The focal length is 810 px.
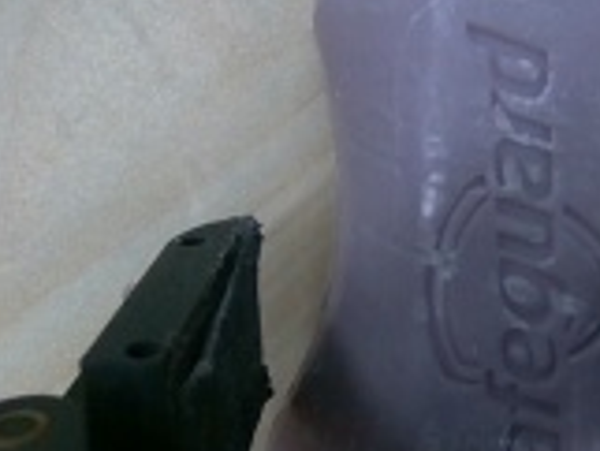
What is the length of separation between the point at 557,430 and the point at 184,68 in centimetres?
7.3

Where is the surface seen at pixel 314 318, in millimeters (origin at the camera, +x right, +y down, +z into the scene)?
(3, 14, 120)

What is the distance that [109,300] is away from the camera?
12.4cm

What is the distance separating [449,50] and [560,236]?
0.067 ft

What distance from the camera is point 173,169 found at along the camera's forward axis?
0.121m

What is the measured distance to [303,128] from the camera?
0.390ft

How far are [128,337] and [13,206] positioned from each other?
58 mm

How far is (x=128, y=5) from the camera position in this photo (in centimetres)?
11.8

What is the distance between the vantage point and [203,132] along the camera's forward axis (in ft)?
0.394

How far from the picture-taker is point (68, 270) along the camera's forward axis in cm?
12.4

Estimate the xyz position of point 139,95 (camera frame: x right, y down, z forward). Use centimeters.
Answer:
(-2.3, -1.9, 12.0)

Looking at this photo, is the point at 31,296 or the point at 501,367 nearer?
the point at 501,367

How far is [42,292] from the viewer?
125 millimetres

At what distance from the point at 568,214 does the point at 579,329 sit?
1.2cm

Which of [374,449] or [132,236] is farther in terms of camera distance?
[132,236]

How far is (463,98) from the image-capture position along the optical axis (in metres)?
0.074

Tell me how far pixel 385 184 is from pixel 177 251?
26 mm

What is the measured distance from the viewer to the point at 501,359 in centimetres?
7.8

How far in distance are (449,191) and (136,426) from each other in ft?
0.114

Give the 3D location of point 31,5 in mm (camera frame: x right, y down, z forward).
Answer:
(-38, -31, 120)
